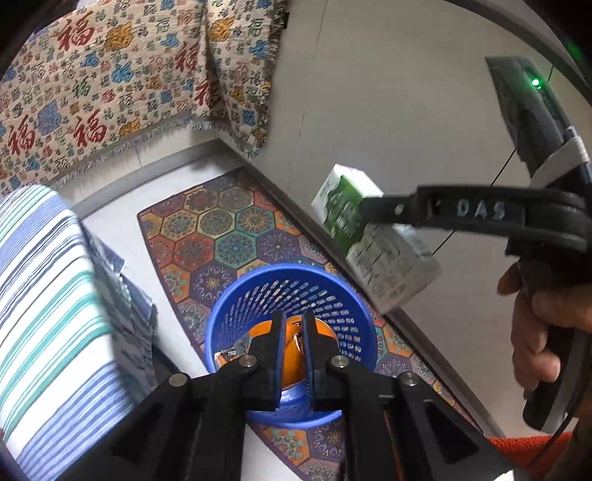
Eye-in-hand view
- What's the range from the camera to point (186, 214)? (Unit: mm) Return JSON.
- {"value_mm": 727}
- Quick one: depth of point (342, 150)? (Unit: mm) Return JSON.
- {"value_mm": 450}
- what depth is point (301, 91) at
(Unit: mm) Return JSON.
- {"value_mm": 430}
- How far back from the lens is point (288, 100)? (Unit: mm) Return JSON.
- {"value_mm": 475}
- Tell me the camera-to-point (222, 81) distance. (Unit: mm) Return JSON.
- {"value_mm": 503}
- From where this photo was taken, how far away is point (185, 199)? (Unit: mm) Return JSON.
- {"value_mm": 769}
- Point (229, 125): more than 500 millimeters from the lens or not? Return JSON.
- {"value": true}
